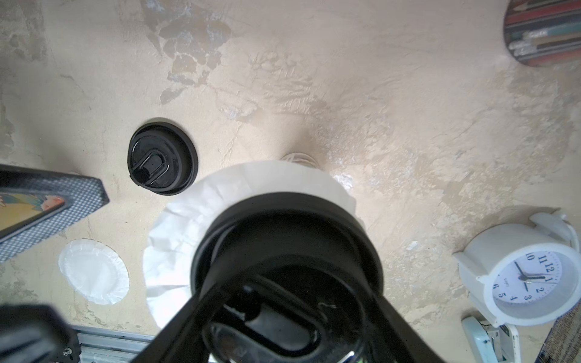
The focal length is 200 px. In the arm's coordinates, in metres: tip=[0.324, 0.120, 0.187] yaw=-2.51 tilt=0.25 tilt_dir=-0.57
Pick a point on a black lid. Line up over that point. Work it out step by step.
Black lid: at (162, 156)
Where the gripper would land: (300, 188)
Gap right in the picture ≈ -0.172 m
Gap up in the picture ≈ 0.038 m
Picture right, in the arm's axes = (cos(yaw), sin(yaw)) = (cos(-2.51), sin(-2.51)) = (-0.807, -0.590)
Picture up, in the arm's axes = (-sin(yaw), cos(yaw)) = (0.590, -0.807)
Move = gap right × picture right + gap up × picture up = -0.172 × (-0.807, -0.590) + 0.038 × (0.590, -0.807) = (0.161, 0.071) m
Goal = tip + move = (0.324, 0.120) + (0.161, 0.071) = (0.485, 0.191) m
Distance to move = √(0.161² + 0.071²) = 0.176 m
Lined up already (within 0.02 m)? 0.176 ≥ 0.02, so no
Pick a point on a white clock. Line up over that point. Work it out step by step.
White clock: at (519, 263)
Where the gripper would land: (300, 188)
Gap right in the picture ≈ 0.256 m
Gap up in the picture ≈ -0.072 m
Picture right, in the arm's axes = (cos(yaw), sin(yaw)) = (cos(-2.51), sin(-2.51)) = (-0.807, -0.590)
Picture up, in the arm's axes = (-sin(yaw), cos(yaw)) = (0.590, -0.807)
Move = gap right × picture right + gap up × picture up = 0.256 × (-0.807, -0.590) + (-0.072) × (0.590, -0.807) = (-0.249, -0.093) m
Goal = tip + move = (0.324, 0.120) + (-0.249, -0.093) = (0.075, 0.027) m
Distance to move = √((-0.249)² + (-0.093)²) = 0.266 m
Lined up already (within 0.02 m)? 0.266 ≥ 0.02, so no
